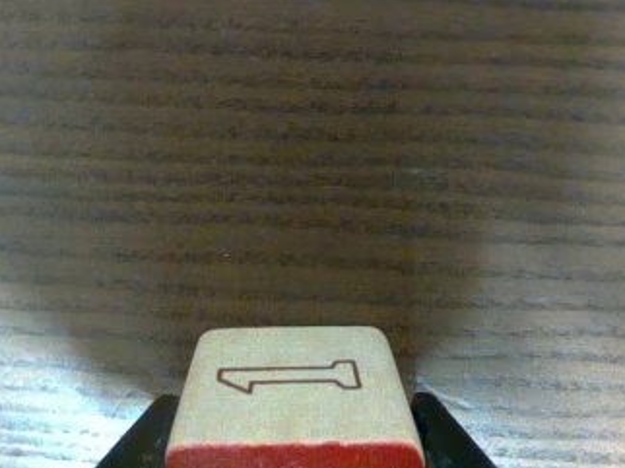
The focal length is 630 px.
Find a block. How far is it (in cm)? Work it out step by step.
Location: (292, 453)
Edges: (169, 442), (418, 442)
Apparent size = 418 - 169 = 249 px
Actual size ≈ 2.8 cm
Distance from the camera = focal length · actual size / apparent size = 630 · 2.8 / 249 = 7.1 cm
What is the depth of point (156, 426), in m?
0.083
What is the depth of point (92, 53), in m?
0.088
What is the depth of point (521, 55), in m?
0.088
